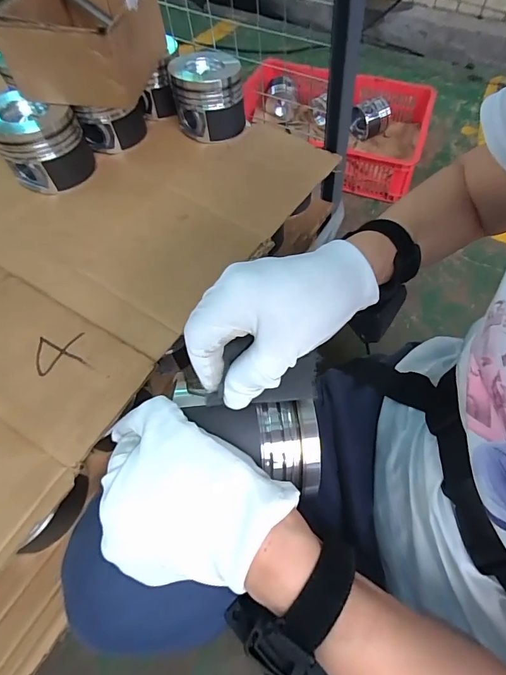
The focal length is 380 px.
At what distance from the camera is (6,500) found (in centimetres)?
38.5

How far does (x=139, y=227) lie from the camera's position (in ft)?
1.728

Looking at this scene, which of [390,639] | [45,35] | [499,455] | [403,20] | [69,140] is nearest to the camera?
[390,639]

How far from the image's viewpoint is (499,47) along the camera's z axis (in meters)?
1.408

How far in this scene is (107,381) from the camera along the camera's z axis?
16.73 inches

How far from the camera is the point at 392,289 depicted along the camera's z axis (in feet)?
1.017

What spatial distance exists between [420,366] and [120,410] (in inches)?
12.34

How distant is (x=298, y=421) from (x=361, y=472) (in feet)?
0.312

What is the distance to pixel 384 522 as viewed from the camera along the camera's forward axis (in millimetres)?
314

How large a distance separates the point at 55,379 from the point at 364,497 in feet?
1.081

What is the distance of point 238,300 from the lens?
0.235 m

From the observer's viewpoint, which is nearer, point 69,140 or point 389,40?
point 69,140

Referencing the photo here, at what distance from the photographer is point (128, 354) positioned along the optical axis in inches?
17.13

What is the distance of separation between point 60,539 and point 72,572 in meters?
0.146

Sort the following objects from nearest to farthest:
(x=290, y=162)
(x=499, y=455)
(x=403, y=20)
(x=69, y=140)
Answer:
1. (x=499, y=455)
2. (x=69, y=140)
3. (x=290, y=162)
4. (x=403, y=20)

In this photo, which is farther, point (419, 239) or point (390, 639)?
point (419, 239)

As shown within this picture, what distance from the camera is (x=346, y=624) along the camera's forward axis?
198 mm

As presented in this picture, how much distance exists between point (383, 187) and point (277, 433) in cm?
99.0

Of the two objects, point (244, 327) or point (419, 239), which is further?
point (419, 239)

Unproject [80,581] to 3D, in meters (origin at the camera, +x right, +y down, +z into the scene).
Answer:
(-0.132, 0.190, 0.341)

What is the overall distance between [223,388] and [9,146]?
0.477 metres

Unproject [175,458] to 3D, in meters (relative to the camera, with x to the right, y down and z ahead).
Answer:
(-0.040, 0.064, 0.222)

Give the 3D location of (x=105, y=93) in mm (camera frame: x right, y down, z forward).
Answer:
(-189, -319, 488)
